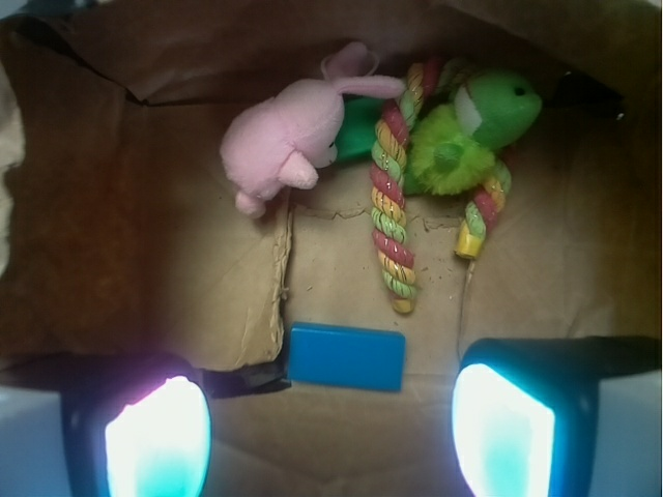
Q1. What's nearer the camera in this picture, the brown paper bag at (156, 259) or the green plush toy at (472, 140)?
A1. the green plush toy

Q2. What's nearer the camera in this picture, the pink plush bunny at (283, 140) or the blue block at (346, 355)?
A2. the pink plush bunny

Q3. What's nearer the camera in this picture, the point at (48, 92) or the point at (398, 329)?
A3. the point at (48, 92)

